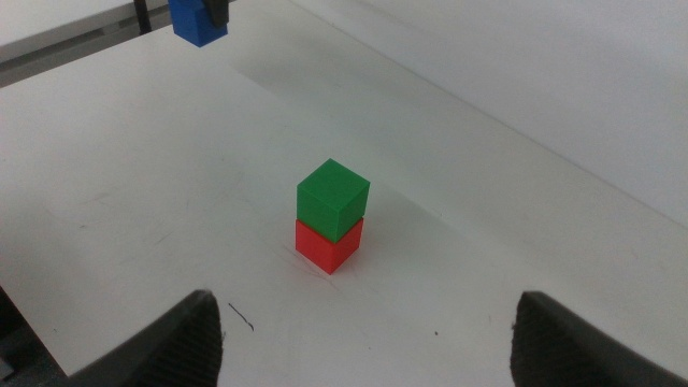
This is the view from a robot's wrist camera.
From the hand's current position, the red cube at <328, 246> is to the left.
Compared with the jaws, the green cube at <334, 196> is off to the left.
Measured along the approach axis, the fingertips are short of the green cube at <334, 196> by 318 mm.
